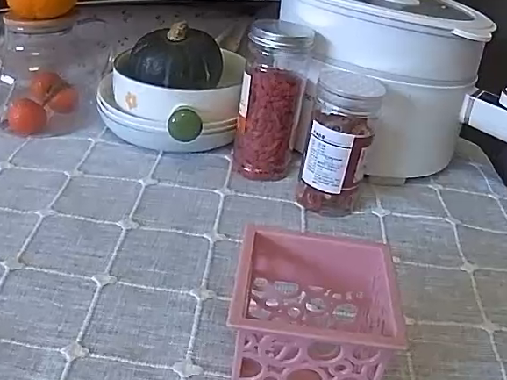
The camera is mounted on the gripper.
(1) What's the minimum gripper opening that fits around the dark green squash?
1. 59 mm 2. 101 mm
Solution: 2
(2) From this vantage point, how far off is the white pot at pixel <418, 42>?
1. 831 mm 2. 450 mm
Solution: 2
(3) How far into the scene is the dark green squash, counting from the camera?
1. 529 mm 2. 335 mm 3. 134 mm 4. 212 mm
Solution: 1
